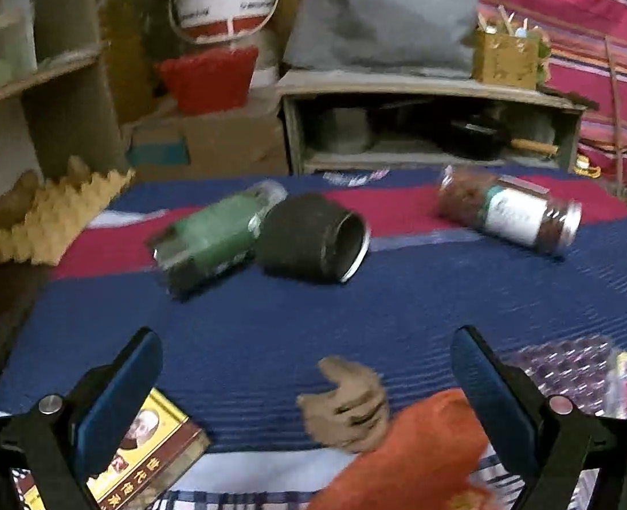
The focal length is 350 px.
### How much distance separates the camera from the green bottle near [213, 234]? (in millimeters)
Depth: 277 millimetres.

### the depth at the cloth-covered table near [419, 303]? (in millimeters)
264 millimetres from the camera.

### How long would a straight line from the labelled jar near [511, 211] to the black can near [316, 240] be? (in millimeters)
Estimated: 184 millimetres.

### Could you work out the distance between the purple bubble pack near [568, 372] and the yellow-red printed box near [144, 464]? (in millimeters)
Somewhere around 263 millimetres.

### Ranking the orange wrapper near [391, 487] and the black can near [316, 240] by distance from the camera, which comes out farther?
That would be the black can.

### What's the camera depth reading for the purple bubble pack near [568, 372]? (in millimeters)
Roughly 182 millimetres from the viewpoint.

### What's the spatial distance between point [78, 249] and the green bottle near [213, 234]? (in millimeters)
Close to 196 millimetres.

